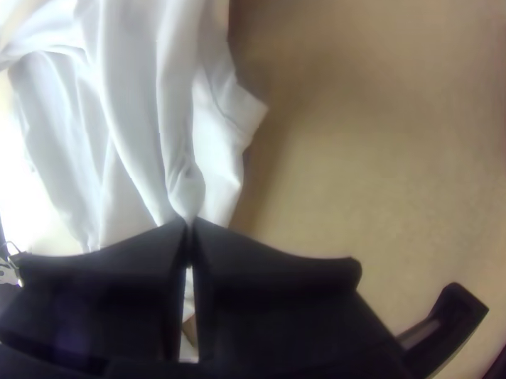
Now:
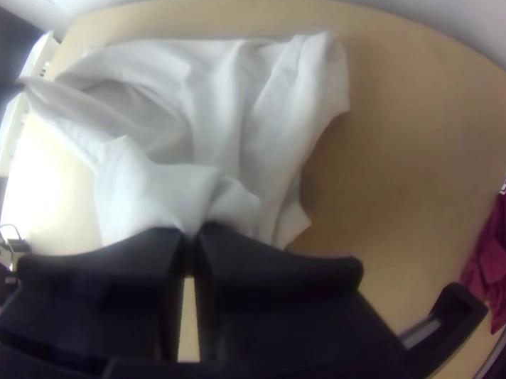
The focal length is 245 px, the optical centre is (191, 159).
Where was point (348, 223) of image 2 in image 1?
[325, 99]
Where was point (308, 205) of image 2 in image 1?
[256, 92]
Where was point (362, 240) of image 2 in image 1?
[356, 119]
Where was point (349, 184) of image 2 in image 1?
[305, 47]
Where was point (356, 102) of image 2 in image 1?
out of view
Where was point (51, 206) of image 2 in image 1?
[28, 206]
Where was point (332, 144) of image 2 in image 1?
[262, 7]
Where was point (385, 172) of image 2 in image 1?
[351, 17]
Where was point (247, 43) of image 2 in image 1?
out of view
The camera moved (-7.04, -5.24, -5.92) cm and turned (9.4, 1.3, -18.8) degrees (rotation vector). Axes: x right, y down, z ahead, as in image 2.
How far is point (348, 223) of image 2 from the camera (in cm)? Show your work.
Match in image 1: (325, 99)
Lens distortion: too large to triangulate
Estimated depth ~ 21.0 cm
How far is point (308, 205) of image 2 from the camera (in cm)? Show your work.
Match in image 1: (256, 92)
Lens distortion: too large to triangulate
Estimated depth ~ 23.3 cm
